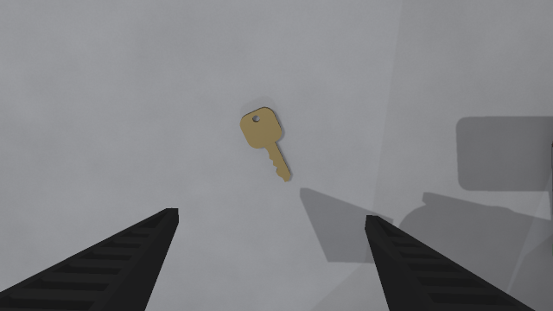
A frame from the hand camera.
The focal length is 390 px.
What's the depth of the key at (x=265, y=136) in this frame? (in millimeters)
215

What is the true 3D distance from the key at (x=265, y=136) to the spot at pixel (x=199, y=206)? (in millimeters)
60

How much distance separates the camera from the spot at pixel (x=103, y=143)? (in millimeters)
220

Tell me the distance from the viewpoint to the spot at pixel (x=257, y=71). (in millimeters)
207

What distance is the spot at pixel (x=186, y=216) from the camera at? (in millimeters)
235

